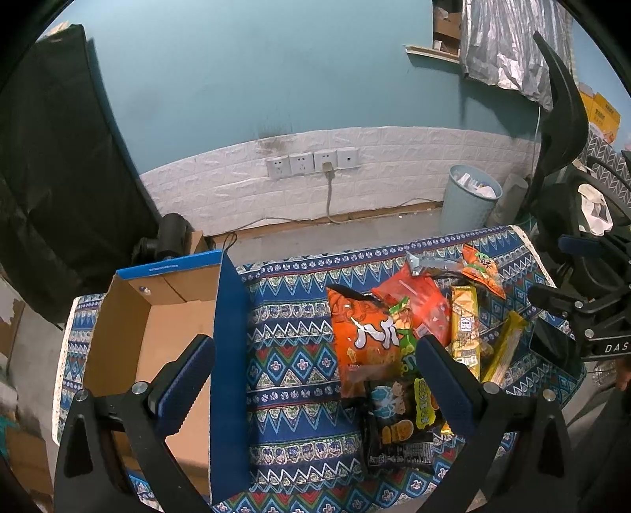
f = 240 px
Operator: how about the orange chip bag at (363,339), is it farther than 0.2 m from the camera
Answer yes or no.
Robot: Yes.
Operator: how about the patterned cloth at (292,362), is it farther than 0.2 m from the camera
Answer yes or no.
Robot: Yes.
Operator: how about the open blue cardboard box at (173,343), is it farther than 0.2 m from the camera
Answer yes or no.
Robot: Yes.
Operator: how about the light blue waste bin at (469,205), is it farther than 2 m from the camera
Answer yes or no.
Robot: No.
Operator: how about the black bag at (398,430), is it farther than 0.099 m from the camera
Answer yes or no.
Robot: Yes.
Operator: how about the spot at (297,75), is it farther than 1.3 m from the camera
Answer yes or no.
Robot: No.
Operator: please estimate depth for the spot at (315,359)
[m] Just the number.
Robot: 0.32
Operator: How big is the depth gap between the spot at (439,238) and the spot at (194,386)? [m] Just the number.
Robot: 0.35
